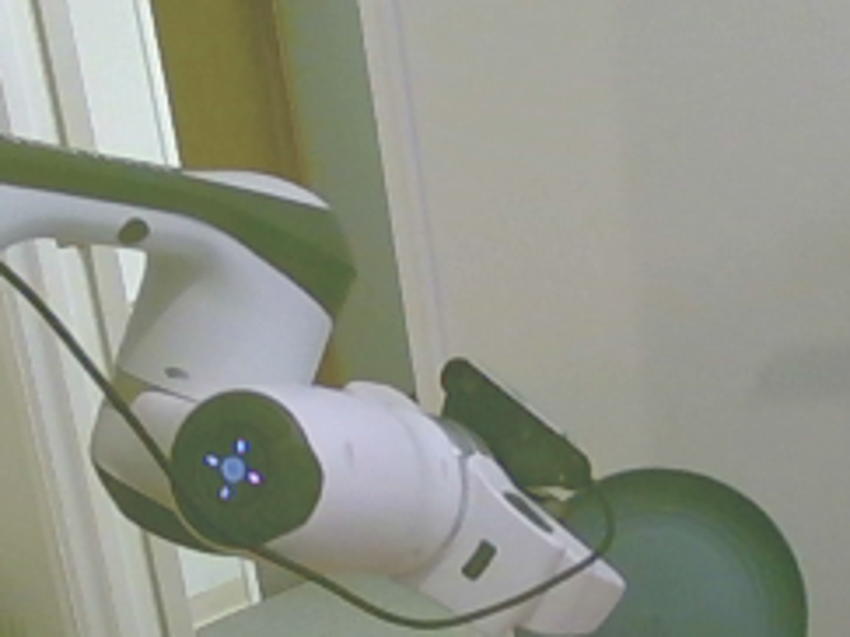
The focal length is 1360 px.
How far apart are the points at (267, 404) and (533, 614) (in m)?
0.204
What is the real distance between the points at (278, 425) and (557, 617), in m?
0.212
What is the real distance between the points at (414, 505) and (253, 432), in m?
0.093
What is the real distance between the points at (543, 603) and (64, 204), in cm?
30.9
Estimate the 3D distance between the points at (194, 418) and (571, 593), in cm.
22.9
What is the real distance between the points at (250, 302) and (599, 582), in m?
0.236
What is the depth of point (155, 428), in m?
0.630
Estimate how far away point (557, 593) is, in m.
0.720
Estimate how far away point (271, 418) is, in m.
0.586
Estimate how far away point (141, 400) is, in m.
0.649
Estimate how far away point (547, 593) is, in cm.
71.9
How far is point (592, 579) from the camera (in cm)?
72.8
